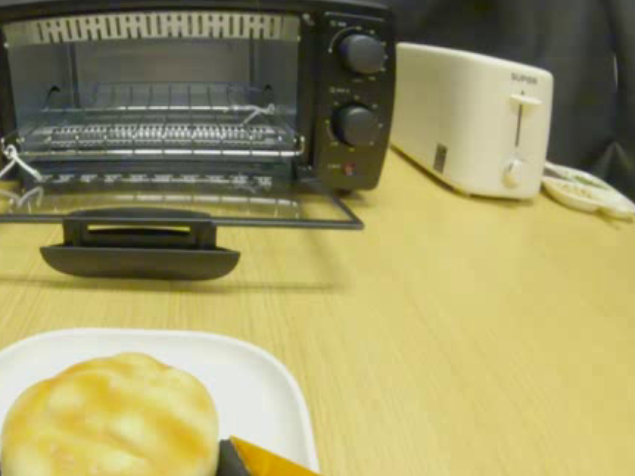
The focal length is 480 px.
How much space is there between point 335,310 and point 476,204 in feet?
0.916

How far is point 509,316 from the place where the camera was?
298 millimetres

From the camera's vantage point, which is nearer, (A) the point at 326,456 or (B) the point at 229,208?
(A) the point at 326,456

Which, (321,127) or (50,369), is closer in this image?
(50,369)

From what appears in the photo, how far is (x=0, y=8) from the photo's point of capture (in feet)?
0.869

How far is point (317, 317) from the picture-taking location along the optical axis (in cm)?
26.3

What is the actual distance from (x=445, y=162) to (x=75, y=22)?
1.228 feet

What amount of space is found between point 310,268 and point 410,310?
72 millimetres

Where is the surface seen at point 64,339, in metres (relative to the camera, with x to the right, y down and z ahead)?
(-0.113, 0.054, 0.192)

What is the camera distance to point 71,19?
291mm

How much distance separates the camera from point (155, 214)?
25.1cm

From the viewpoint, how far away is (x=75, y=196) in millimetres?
365

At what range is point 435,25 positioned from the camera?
0.779 meters

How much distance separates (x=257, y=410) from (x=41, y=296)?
146 millimetres

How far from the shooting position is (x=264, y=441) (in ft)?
0.564

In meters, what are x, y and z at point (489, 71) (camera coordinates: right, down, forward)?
(0.185, -0.178, 0.424)

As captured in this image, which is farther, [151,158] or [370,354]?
[151,158]

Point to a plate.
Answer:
(252, 376)
